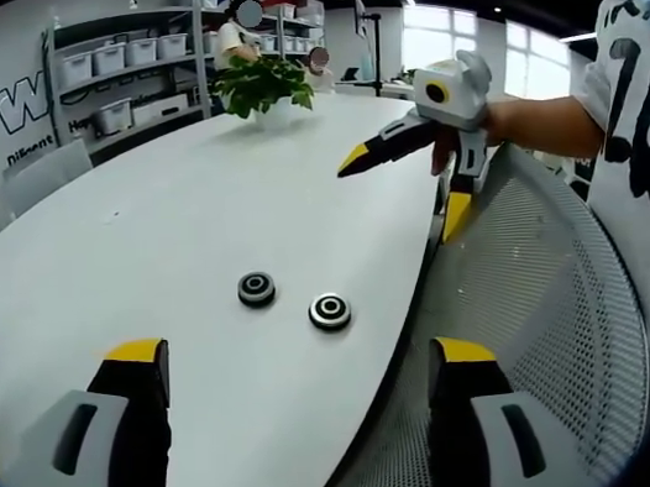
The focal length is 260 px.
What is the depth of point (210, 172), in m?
0.617
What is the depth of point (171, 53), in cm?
167.0
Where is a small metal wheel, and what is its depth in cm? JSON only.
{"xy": [329, 312], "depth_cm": 25.3}
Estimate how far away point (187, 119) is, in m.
2.395
